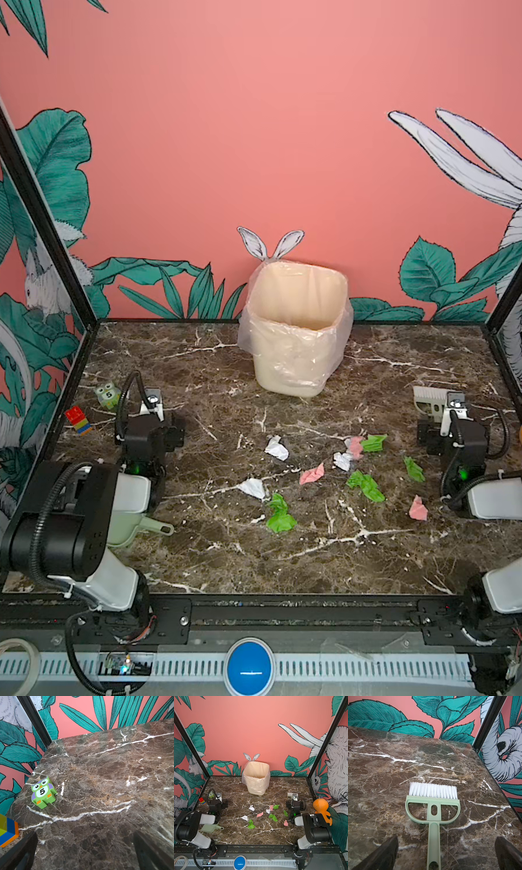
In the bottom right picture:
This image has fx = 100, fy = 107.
> What is the distance between the camera and pixel (442, 827) in metres? No need to be exact. Format: JSON
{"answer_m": 0.17}
> Is pixel (373, 838) set back farther from the camera than pixel (420, 815)? Format: JSON
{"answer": false}
> distance from pixel (442, 827) to pixel (420, 815) in metres? No need to be exact. Format: JSON
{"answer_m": 0.04}
